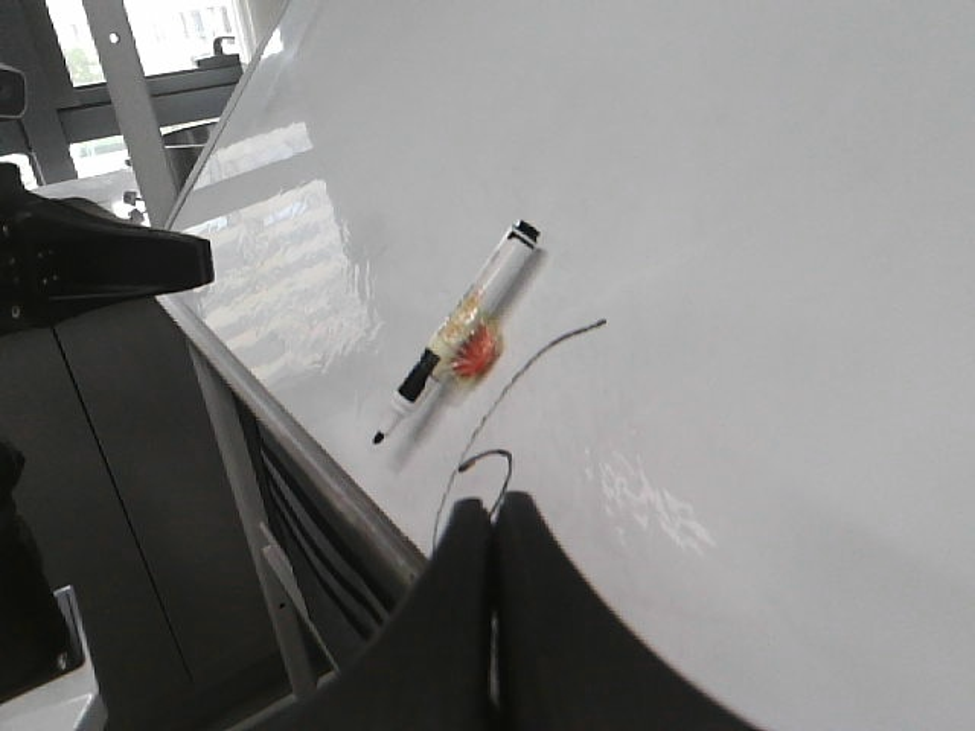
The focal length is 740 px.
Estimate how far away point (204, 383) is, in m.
0.937
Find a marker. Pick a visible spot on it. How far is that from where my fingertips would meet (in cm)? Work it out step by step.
Where the fingertips would meet: pixel (497, 551), depth ≈ 11.7 cm
Marker: pixel (479, 303), depth ≈ 37.7 cm
Forward = object depth - fingertip depth = 37.7 - 11.7 = 26.0 cm
Right of the fingertips ≈ -0.8 cm
Down from the fingertips ≈ -5.5 cm
Straight-line distance = sqrt(forward^2 + right^2 + down^2) = sqrt(26.0^2 + (-0.8)^2 + (-5.5)^2) = 26.6 cm
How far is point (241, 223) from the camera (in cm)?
69.3
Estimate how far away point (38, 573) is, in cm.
44.6
